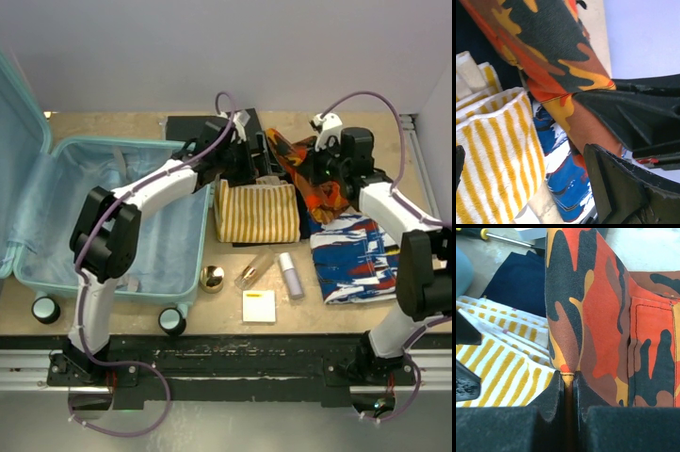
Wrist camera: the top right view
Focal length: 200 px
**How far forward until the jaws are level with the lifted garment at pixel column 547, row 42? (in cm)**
4.9 cm.

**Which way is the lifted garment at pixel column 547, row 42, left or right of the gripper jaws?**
Right.

